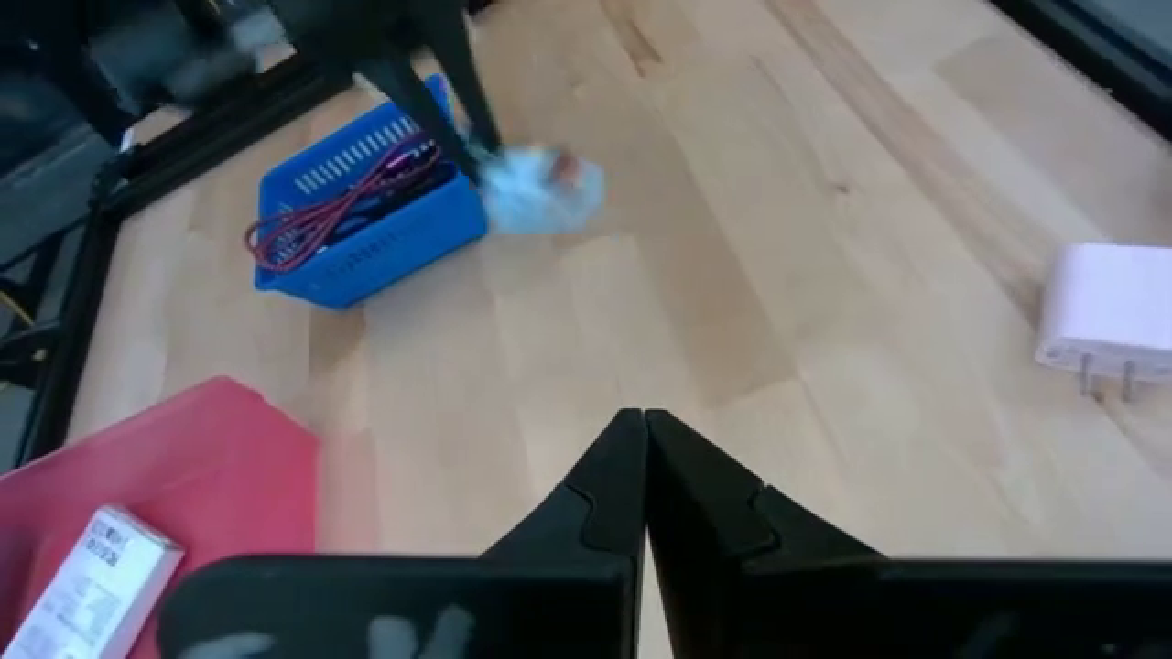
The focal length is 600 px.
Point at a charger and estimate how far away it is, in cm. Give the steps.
Position in the image: (1105, 335)
Edges: (1103, 244), (1103, 376)
Apparent size = 376 - 244 = 132 px
Real size ≈ 5.1 cm
Depth = focal length · real size / apparent size = 600 · 5.1 / 132 = 23.2 cm
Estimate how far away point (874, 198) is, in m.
0.298
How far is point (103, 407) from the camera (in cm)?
46.6
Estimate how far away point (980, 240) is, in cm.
26.9
